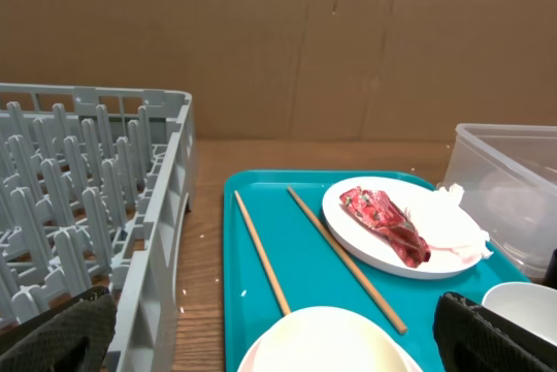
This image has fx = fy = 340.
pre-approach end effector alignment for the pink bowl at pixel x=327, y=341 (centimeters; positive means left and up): [-3.5, -12.2]
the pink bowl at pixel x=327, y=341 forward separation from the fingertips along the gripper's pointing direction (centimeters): 8.7
